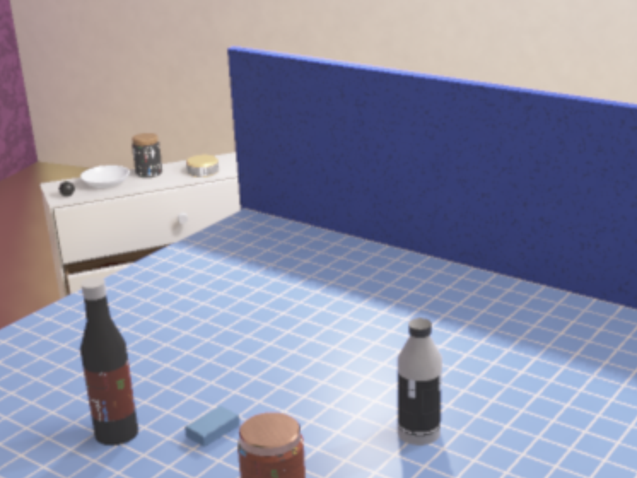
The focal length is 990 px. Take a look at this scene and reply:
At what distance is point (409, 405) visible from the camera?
1271 millimetres

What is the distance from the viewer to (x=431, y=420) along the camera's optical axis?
128.0 cm

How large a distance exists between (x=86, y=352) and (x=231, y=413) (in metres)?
0.216

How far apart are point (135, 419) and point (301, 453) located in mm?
290

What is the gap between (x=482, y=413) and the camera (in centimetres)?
135.3

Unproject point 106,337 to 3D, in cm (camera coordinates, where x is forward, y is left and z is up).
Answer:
(126.2, 27.1, -12.7)

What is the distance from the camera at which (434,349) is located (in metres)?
1.255

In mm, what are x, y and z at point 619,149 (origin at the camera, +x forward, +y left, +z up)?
(1537, -465, 137)

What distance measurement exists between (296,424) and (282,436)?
0.028 m

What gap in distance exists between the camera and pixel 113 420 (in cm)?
130.1

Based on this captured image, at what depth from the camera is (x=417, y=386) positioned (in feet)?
4.117

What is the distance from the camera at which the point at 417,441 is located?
4.230 feet

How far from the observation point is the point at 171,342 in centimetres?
157.1
